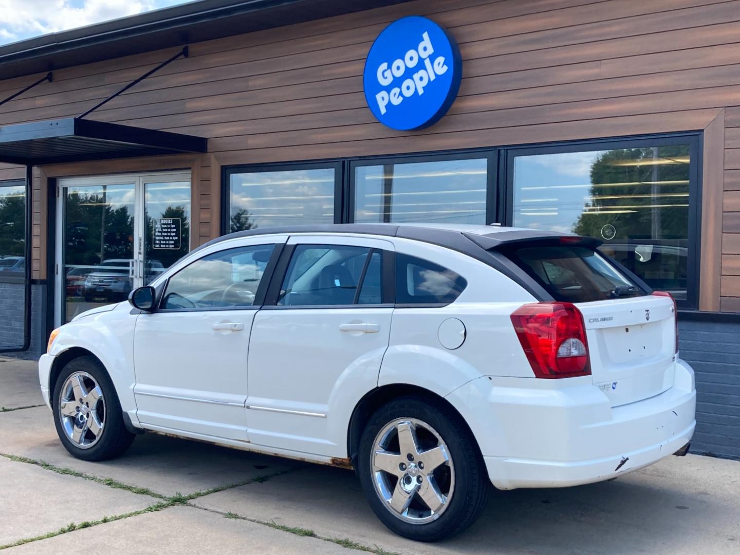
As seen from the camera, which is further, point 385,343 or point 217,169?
point 217,169

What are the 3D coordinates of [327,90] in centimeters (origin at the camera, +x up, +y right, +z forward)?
(200, -46, 863)

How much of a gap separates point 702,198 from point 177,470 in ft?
14.9

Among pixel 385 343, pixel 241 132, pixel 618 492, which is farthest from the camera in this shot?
pixel 241 132

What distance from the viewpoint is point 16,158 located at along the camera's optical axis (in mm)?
10562

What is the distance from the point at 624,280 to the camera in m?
4.72

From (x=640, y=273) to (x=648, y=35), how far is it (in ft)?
6.53

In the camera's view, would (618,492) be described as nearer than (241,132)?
Yes

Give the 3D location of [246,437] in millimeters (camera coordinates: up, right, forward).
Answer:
(-981, -754, 4961)

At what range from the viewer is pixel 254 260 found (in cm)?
526

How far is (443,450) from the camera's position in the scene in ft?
13.6

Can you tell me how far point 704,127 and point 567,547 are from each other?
3772 millimetres

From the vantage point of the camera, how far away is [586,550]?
13.9 feet

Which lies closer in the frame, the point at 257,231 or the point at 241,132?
the point at 257,231

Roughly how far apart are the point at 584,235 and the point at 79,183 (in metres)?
7.05

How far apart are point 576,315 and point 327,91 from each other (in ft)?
17.5

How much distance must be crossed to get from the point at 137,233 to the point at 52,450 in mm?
4553

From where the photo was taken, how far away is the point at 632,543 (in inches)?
171

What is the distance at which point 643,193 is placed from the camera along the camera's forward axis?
6797mm

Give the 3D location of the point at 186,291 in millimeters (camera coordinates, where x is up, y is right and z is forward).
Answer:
(-96, -1242, 5484)

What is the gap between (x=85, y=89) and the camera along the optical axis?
35.9 feet

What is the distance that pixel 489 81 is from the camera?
24.7 feet

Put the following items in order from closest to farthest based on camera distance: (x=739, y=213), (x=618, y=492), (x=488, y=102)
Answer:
1. (x=618, y=492)
2. (x=739, y=213)
3. (x=488, y=102)
